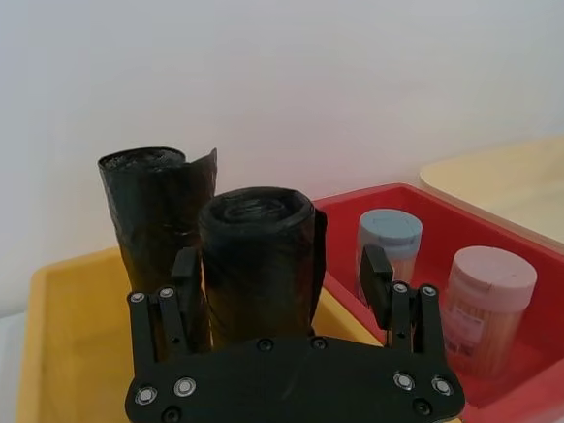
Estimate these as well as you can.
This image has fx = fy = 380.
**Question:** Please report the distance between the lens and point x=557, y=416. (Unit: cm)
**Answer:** 23.9 cm.

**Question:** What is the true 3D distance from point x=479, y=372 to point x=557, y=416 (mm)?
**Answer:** 48 mm.

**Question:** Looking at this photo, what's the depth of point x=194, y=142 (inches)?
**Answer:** 13.9 in.

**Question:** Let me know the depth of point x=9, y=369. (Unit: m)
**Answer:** 0.281 m.

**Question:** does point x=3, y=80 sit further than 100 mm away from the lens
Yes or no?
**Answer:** Yes.

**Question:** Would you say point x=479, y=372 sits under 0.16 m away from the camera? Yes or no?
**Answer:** No.

